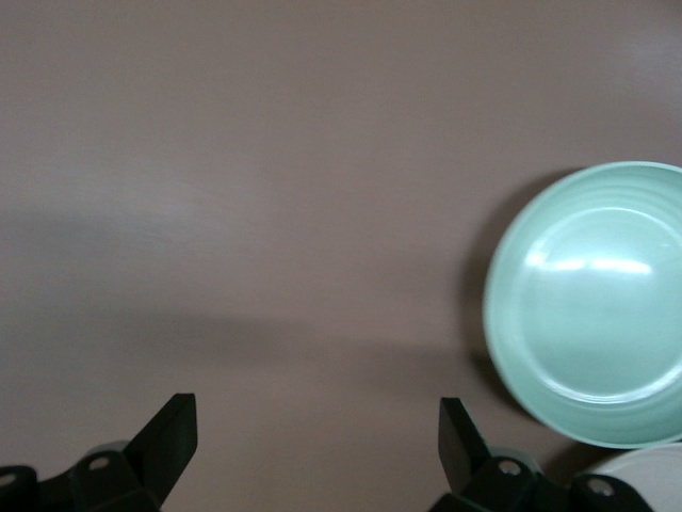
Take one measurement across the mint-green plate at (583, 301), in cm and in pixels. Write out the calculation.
True size: about 18.6 cm
Edges: (582, 171), (582, 441)
Apparent size = 441 - 171 = 270 px
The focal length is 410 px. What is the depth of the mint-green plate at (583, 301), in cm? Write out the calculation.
Distance from the camera = focal length * true size / apparent size = 410 * 18.6 / 270 = 28.2 cm
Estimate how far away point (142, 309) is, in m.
0.310
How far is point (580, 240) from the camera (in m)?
0.296
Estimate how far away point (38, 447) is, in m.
0.317
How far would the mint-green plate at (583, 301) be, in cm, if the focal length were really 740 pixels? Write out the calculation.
Distance from the camera = focal length * true size / apparent size = 740 * 18.6 / 270 = 51.0 cm
